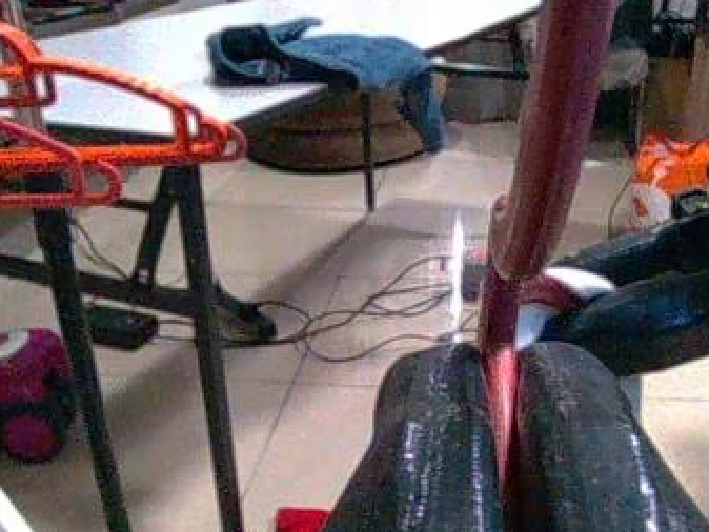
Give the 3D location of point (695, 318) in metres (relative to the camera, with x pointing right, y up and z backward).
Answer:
(0.086, -0.013, -0.209)

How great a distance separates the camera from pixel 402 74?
3.822 feet

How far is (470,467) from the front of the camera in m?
0.069

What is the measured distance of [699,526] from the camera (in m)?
0.062

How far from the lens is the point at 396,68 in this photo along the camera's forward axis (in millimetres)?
1143

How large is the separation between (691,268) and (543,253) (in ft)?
0.554

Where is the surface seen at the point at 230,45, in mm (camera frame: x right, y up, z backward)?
(-149, 268, -1072)

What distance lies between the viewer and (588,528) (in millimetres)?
62

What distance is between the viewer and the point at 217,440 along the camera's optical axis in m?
1.036

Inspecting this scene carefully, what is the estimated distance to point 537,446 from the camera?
0.075 m

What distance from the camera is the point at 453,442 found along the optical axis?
7.1 centimetres

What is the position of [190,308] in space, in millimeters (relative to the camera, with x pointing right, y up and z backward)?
(-185, -49, -992)

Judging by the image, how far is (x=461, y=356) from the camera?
0.281ft

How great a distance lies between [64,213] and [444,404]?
714 mm
